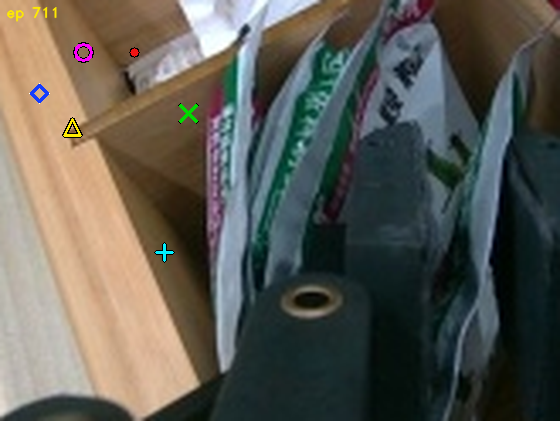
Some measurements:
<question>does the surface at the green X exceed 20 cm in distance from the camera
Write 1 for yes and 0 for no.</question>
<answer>0</answer>
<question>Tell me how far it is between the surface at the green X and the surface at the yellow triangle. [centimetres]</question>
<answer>1.7</answer>
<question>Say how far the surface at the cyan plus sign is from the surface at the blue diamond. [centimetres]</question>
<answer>3.3</answer>
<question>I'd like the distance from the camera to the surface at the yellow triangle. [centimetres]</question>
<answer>11.7</answer>
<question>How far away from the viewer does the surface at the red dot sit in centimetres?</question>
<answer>20.0</answer>
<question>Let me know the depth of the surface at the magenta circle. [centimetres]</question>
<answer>15.3</answer>
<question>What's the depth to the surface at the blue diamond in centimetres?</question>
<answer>12.2</answer>
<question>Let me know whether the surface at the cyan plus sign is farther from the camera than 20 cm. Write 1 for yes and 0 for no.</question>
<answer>0</answer>
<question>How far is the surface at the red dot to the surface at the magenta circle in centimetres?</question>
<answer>4.8</answer>
